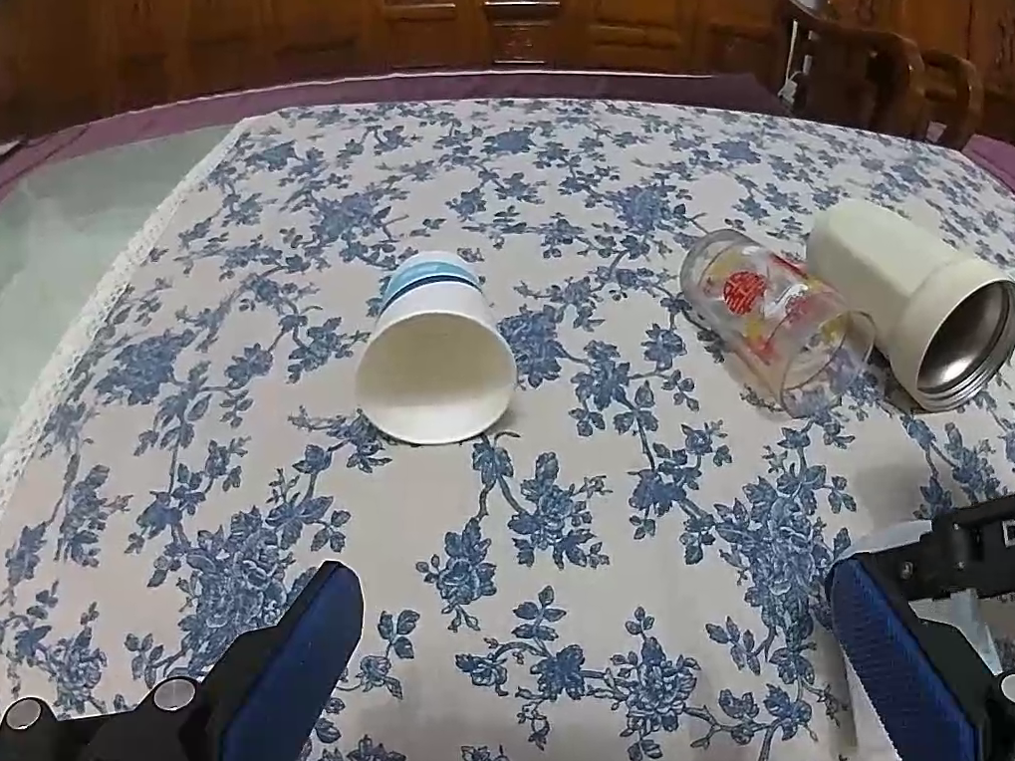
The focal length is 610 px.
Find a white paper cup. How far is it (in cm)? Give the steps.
Location: (436, 356)
Opposite edges: (374, 331), (517, 377)
Size in pixels = sqrt((517 - 374)^2 + (377 - 331)^2) = 150 px
Physical size ≈ 6.6 cm
Depth = focal length * physical size / size in pixels = 610 * 6.6 / 150 = 26.8 cm
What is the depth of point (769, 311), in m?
0.295
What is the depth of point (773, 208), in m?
0.501
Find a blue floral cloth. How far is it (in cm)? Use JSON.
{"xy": [601, 515], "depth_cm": 25.9}
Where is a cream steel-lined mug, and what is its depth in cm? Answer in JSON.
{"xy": [919, 306], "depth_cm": 29.1}
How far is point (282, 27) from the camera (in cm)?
104.1
